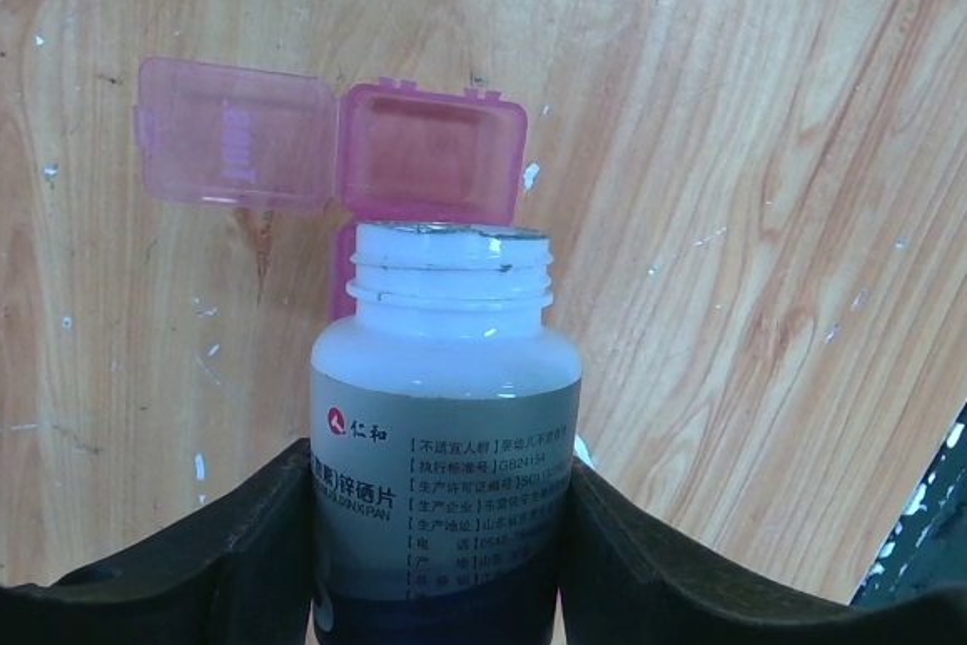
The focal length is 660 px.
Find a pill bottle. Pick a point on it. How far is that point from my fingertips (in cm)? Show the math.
Where the fingertips would meet: at (439, 458), depth ≈ 14.9 cm
Pill bottle: at (445, 391), depth ≈ 10.1 cm
Forward = object depth - fingertip depth = 10.1 - 14.9 = -4.8 cm
Right of the fingertips ≈ 0.1 cm
Down from the fingertips ≈ -1.6 cm
Distance = √(forward² + right² + down²) = √((-4.8)² + 0.1² + (-1.6)²) = 5.1 cm
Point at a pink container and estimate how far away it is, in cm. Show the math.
Location: (226, 136)
Edges: (136, 127), (520, 163)
Size in the image = √((520 - 136)² + (163 - 127)²) = 386 px
Actual size ≈ 8.5 cm
Depth = focal length · actual size / size in the image = 660 · 8.5 / 386 = 14.5 cm
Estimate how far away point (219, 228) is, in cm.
16.7
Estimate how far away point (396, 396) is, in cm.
10.2
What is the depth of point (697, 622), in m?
0.06
